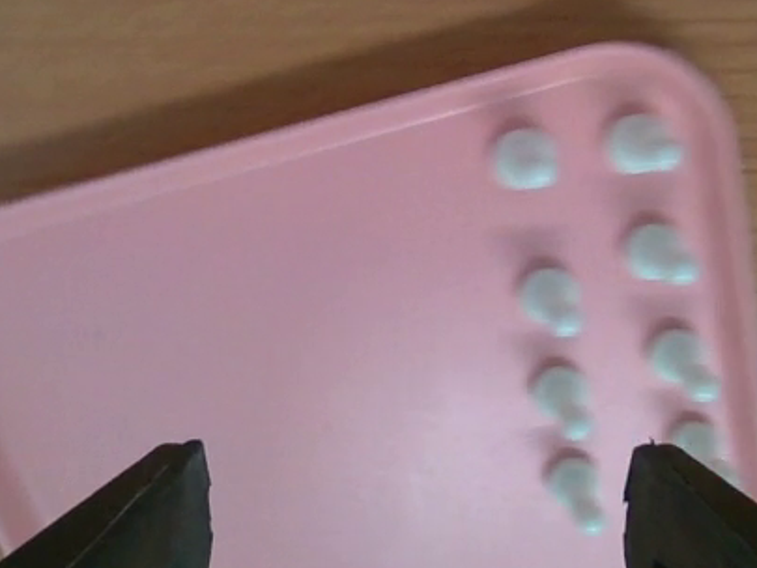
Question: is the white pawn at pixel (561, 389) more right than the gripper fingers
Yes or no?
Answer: Yes.

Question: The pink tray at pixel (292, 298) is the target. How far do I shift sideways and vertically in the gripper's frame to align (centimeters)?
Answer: Left by 3.5 centimeters, then down by 3.2 centimeters.

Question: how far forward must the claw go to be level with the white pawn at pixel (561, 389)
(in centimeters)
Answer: 10.0 centimeters.

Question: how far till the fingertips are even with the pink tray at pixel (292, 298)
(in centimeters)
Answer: 10.3 centimeters.

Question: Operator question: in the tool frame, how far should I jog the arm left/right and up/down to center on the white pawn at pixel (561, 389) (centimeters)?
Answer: Right by 4.1 centimeters, then down by 6.0 centimeters.

